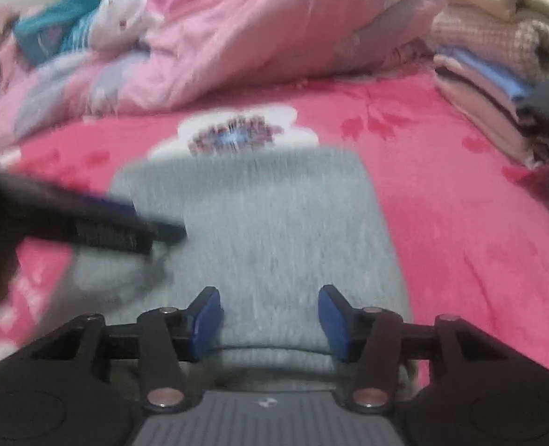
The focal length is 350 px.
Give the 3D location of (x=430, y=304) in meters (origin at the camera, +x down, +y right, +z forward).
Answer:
(0.054, 0.103, 0.210)

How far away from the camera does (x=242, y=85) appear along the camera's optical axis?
62.8cm

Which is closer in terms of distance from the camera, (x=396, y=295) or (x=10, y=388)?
(x=10, y=388)

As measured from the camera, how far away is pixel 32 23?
0.70 m

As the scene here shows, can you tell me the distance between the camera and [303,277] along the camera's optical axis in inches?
6.15

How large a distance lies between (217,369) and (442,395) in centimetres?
8.7

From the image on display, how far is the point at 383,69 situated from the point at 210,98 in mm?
371

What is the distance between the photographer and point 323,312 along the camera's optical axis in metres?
0.12

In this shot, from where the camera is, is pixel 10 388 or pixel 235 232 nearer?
pixel 10 388

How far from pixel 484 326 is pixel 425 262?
0.07 meters

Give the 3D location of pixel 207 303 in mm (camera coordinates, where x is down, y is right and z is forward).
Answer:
(27, -22, 112)

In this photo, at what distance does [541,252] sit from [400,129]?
0.887 ft

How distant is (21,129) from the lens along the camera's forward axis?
0.66 metres

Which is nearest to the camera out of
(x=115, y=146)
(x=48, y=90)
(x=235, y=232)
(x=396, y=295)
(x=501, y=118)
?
(x=396, y=295)

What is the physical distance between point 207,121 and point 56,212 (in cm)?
45.2

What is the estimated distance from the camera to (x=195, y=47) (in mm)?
606

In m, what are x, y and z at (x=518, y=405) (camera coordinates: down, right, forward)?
(0.035, 0.046, 0.047)

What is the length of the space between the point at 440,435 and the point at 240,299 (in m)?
0.11

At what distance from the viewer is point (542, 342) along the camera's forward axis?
0.16 m

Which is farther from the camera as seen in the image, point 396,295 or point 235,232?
point 235,232

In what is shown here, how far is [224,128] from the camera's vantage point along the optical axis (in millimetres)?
518

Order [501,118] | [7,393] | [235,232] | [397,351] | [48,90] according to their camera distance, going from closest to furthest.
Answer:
[7,393] → [397,351] → [235,232] → [501,118] → [48,90]

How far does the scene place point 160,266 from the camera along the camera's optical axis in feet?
0.58
